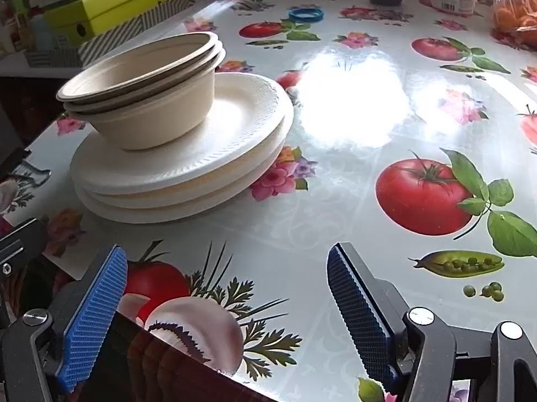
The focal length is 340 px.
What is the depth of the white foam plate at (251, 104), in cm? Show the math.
True size ≈ 16.5 cm
Edge pixels: (77, 186), (283, 90)
Size in pixels = √((283 − 77)² + (186 − 90)²) = 227 px
Distance from the camera = focal length × true size / size in pixels = 340 × 16.5 / 227 = 24.7 cm
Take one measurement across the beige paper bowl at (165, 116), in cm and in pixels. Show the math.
True size ≈ 8.4 cm
Edge pixels: (105, 137), (213, 92)
Size in pixels = √((213 − 105)² + (137 − 92)²) = 117 px
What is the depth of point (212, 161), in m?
0.193
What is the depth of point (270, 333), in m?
0.144
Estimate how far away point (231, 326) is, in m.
0.150
